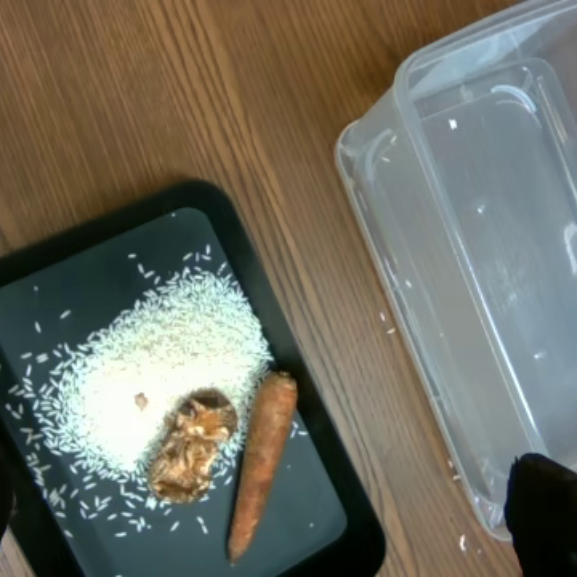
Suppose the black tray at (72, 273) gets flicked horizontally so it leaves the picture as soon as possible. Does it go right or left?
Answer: left
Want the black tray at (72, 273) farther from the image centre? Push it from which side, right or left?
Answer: right
